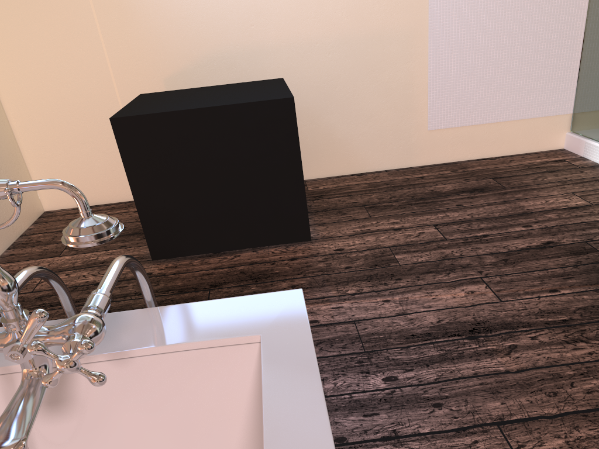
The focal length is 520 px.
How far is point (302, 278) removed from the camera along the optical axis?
245 cm

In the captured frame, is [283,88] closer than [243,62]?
Yes

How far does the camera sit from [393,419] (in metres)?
1.60

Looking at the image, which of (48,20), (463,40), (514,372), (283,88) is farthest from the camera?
(463,40)

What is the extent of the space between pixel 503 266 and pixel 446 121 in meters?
1.69

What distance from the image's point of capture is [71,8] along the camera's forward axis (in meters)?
3.20

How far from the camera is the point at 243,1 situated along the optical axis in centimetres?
328

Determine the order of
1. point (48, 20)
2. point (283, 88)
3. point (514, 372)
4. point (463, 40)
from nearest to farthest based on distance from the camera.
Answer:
point (514, 372)
point (283, 88)
point (48, 20)
point (463, 40)

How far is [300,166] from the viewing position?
2618 mm

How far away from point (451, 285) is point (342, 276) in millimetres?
491

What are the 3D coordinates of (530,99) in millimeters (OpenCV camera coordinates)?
(1653, -1045, 3703)

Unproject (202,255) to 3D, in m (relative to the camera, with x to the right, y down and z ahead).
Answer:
(-0.52, 0.05, 2.80)

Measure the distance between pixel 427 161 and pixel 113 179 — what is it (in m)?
2.29

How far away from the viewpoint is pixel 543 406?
62.2 inches

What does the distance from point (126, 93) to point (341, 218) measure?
1.68m

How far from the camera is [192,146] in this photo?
252 centimetres

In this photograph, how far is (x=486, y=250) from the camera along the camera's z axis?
8.26 feet

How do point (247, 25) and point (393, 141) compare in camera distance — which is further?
point (393, 141)

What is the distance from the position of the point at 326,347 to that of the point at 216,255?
1043 mm

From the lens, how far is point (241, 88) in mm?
2922

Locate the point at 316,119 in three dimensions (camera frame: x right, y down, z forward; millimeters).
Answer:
(121, -881, 3633)

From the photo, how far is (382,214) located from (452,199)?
467mm

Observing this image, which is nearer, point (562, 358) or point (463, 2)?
point (562, 358)
